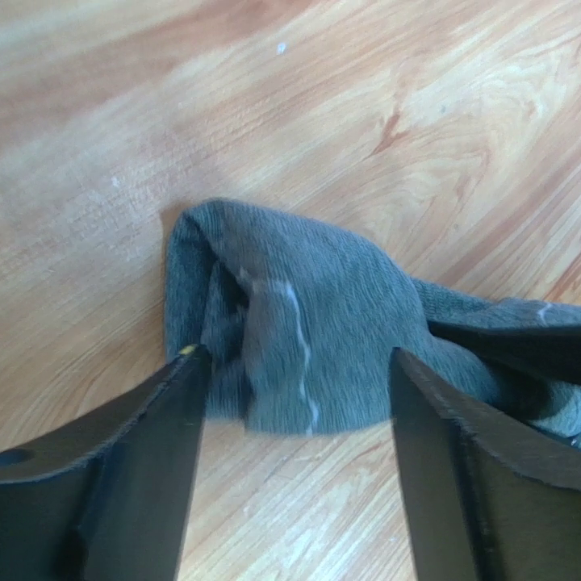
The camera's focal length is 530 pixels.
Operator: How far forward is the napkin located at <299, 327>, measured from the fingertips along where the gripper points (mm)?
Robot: 11
